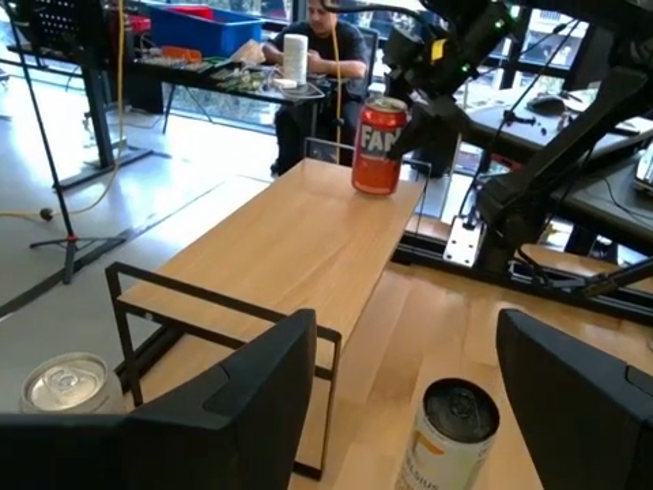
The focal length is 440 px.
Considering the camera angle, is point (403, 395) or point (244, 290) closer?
point (244, 290)

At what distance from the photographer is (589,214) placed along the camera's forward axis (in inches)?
33.08

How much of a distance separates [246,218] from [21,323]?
64.37 inches

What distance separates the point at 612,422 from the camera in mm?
59

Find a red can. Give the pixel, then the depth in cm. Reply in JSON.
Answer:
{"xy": [381, 144], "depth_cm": 56.1}

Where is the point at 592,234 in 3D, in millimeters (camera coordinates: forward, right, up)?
(862, 551, 22)

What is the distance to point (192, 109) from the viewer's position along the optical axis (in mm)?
3843

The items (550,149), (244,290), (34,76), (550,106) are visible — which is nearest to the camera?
(244,290)

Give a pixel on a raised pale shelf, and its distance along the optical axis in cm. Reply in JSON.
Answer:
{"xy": [313, 252], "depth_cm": 47.3}

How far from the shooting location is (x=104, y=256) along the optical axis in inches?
84.59

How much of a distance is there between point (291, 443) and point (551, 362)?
5.1cm

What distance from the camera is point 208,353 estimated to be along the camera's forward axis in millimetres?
538

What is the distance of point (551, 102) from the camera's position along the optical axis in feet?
3.549

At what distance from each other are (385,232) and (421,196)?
134mm

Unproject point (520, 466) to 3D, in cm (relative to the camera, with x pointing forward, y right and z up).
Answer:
(42.9, 19.8, -22.6)

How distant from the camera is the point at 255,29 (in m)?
2.505

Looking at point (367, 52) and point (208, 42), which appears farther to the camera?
point (367, 52)

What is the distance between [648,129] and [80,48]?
93.18 inches

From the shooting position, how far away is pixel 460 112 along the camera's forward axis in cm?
48.8
